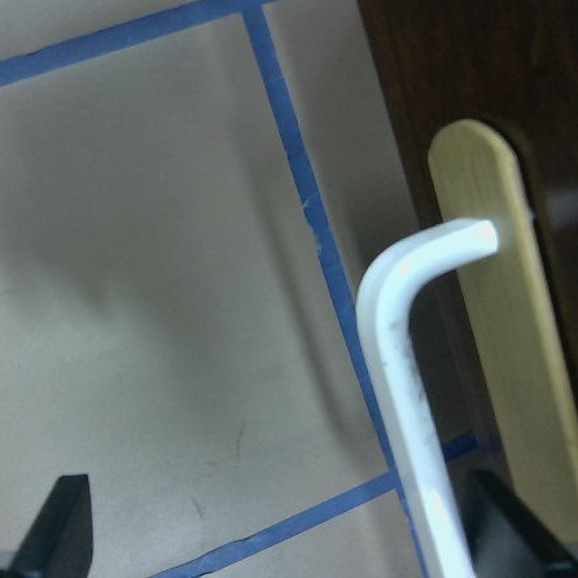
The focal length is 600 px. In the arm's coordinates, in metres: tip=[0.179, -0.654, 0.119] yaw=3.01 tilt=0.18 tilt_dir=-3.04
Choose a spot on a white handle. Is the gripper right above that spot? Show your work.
White handle: at (401, 371)
Going straight down, the gripper lands at: (206, 375)
Offset right in the picture ≈ 0.035 m
Offset up in the picture ≈ 0.030 m
Picture right, in the arm's axes = (cos(yaw), sin(yaw)) = (cos(3.01), sin(3.01)) = (-0.991, 0.131)
Picture up, in the arm's axes = (-sin(yaw), cos(yaw)) = (-0.131, -0.991)
Move = offset right × picture right + offset up × picture up = 0.035 × (-0.991, 0.131) + 0.030 × (-0.131, -0.991) = (-0.039, -0.025) m
Goal = tip + move = (0.179, -0.654) + (-0.039, -0.025) = (0.140, -0.679) m
Distance to move = √((-0.039)² + (-0.025)²) = 0.046 m
Lined up (within 0.02 m)? 0.046 ≥ 0.02, so no
